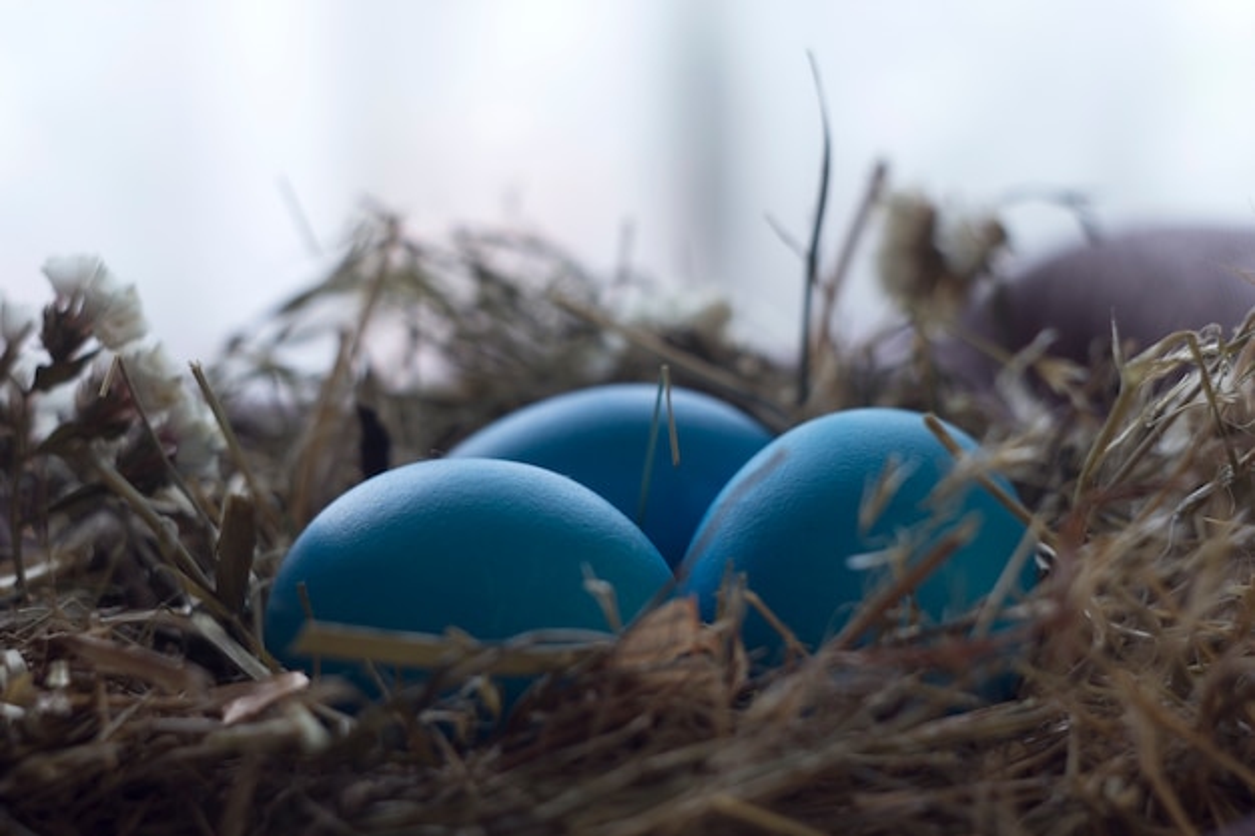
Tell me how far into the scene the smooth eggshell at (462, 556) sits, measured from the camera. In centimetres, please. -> The camera is 27.2cm from the smooth eggshell at (462, 556).
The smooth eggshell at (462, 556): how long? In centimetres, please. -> 5.1cm.
